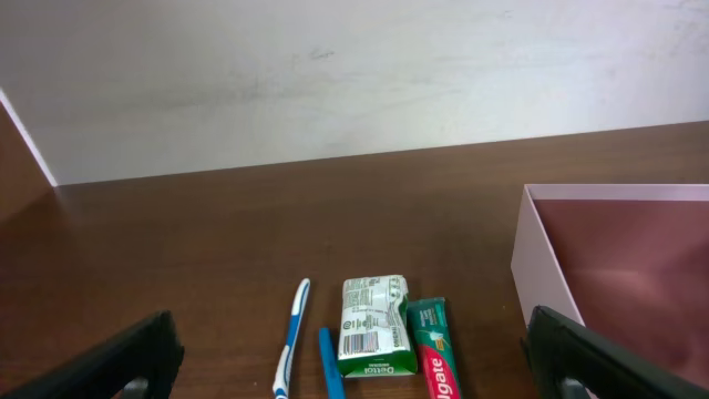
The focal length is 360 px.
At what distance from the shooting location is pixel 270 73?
21.77 inches

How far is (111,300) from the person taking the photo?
0.366m

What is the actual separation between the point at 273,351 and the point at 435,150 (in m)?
0.433

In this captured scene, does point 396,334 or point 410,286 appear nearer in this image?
point 396,334

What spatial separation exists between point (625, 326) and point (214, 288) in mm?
367

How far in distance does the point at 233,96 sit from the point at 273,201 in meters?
0.190

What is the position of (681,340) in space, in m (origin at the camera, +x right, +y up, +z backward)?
(0.241, -0.104, -0.264)

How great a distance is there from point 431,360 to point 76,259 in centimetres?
43.6

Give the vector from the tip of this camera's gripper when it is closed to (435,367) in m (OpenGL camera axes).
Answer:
(0.057, -0.082, -0.153)

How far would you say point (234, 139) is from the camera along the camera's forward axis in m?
0.604

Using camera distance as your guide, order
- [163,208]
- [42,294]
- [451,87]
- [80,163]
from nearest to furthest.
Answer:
[42,294] < [163,208] < [451,87] < [80,163]

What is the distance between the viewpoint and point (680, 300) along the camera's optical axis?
0.964 ft

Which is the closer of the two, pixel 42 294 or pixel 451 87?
pixel 42 294

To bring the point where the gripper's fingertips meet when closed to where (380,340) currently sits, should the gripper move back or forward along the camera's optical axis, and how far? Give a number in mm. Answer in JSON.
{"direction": "forward", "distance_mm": 157}

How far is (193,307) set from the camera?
34.6 cm

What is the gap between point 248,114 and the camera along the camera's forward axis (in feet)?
1.917

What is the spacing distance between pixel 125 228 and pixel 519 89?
62.0 centimetres

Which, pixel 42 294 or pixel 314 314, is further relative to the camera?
pixel 42 294

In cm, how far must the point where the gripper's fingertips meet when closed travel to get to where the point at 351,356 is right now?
17.0

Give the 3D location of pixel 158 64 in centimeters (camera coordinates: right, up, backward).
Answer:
(-29.9, 20.6, -54.2)

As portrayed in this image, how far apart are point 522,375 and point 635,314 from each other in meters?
0.117

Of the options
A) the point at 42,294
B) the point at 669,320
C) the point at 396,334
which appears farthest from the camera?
the point at 42,294

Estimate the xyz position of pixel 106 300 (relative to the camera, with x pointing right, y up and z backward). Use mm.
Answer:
(-255, -103, -365)

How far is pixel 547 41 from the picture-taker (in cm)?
53.7

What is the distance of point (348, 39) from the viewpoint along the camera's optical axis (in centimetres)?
53.1

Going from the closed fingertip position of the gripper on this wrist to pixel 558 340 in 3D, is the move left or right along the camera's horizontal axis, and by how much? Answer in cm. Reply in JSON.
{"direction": "right", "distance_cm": 4.7}

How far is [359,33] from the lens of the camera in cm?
52.7
